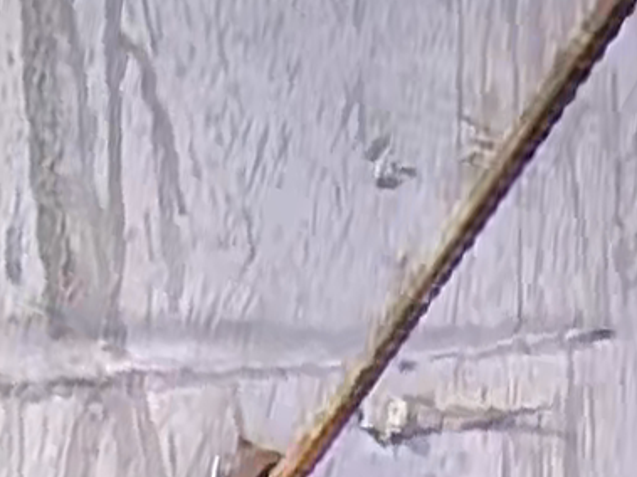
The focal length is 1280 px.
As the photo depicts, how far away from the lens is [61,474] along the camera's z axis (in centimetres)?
43.6

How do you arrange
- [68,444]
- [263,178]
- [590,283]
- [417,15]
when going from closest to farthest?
[68,444] < [263,178] < [417,15] < [590,283]

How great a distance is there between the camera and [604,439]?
0.642m

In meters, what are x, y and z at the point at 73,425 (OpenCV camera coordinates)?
(-0.084, 0.064, 0.439)

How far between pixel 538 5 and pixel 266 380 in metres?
0.234

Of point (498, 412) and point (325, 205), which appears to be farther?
point (498, 412)

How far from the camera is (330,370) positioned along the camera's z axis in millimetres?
510

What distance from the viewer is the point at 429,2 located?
0.549 meters

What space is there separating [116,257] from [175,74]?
0.070 meters

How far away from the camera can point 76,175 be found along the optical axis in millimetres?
442

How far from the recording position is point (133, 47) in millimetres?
454

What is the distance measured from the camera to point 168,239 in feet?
1.515

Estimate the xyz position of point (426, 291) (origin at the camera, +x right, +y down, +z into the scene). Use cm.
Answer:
(3.1, 1.5, 37.3)

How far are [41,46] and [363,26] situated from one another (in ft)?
0.462

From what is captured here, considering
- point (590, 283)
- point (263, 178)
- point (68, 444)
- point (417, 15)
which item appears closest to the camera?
point (68, 444)

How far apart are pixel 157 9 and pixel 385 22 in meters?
0.110

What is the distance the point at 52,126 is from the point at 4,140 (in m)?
0.018

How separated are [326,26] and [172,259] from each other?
0.116m

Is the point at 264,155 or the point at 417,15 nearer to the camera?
the point at 264,155

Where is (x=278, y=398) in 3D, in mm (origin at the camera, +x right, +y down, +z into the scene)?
(-15, 61, 488)

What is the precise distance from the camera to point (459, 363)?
0.568 m

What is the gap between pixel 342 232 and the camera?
1.699ft
